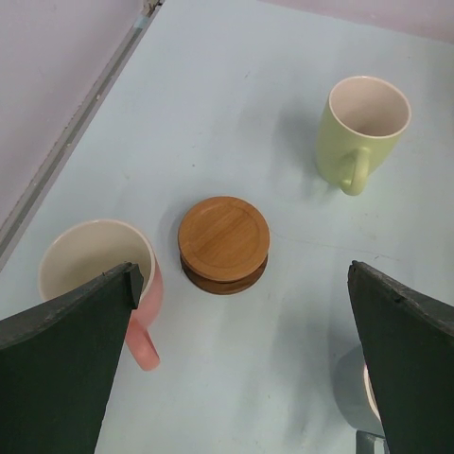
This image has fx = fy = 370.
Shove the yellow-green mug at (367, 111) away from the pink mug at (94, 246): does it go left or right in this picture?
right
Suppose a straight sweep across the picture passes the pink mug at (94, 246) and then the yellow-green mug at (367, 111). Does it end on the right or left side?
right
